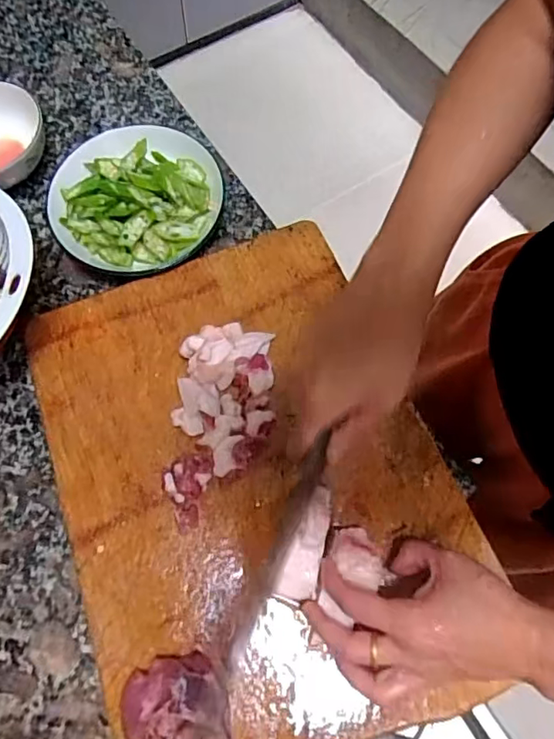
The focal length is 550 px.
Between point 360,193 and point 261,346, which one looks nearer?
point 261,346

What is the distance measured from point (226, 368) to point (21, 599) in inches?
9.17

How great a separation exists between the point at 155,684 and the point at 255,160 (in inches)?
64.15

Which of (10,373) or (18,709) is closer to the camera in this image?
(18,709)

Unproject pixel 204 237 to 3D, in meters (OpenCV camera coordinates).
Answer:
(-0.071, -0.132, 0.523)

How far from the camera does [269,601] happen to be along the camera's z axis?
0.450 m

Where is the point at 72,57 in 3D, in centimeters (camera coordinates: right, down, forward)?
(-25.1, -38.4, 60.7)

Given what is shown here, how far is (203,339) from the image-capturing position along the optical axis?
0.478m

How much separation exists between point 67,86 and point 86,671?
579mm

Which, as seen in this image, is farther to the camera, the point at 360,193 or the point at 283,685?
the point at 360,193

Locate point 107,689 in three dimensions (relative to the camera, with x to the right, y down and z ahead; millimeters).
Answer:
(-118, 212, 429)

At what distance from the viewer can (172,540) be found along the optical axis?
0.456 metres

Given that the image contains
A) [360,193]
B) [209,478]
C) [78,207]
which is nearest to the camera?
[209,478]

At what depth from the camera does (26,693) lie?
0.446 metres

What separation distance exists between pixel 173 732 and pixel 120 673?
0.189 ft

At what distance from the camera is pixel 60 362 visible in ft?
1.595

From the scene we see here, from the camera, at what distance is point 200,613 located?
44.6 cm

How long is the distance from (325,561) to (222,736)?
0.121 meters

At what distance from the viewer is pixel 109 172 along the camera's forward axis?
1.699 ft

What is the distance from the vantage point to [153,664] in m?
0.428

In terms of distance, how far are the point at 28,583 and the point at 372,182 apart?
1170 millimetres

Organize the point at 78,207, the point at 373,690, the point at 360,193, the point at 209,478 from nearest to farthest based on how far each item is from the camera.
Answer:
the point at 373,690 < the point at 209,478 < the point at 78,207 < the point at 360,193

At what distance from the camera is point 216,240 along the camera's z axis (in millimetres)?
547
